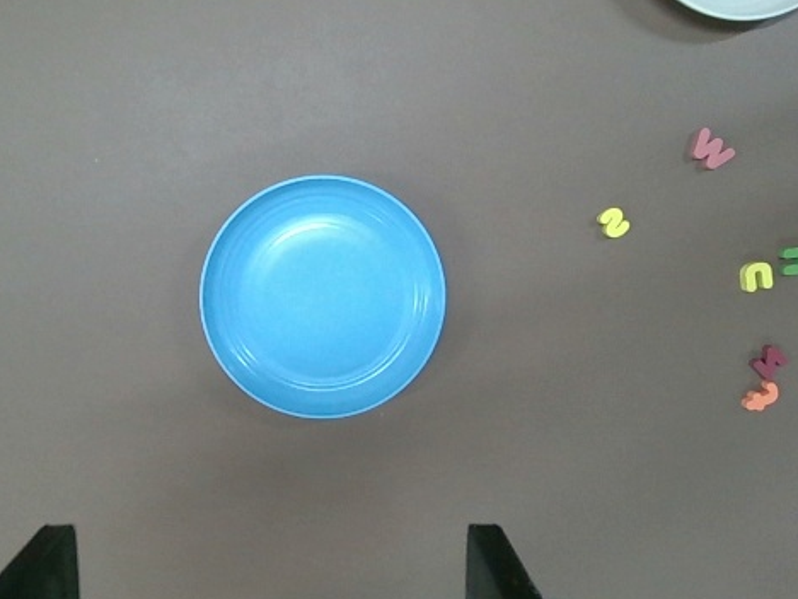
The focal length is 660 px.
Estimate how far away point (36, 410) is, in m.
0.560
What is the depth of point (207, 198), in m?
0.543
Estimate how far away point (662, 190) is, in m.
0.552
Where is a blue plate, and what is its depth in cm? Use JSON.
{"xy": [323, 289], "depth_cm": 54.9}
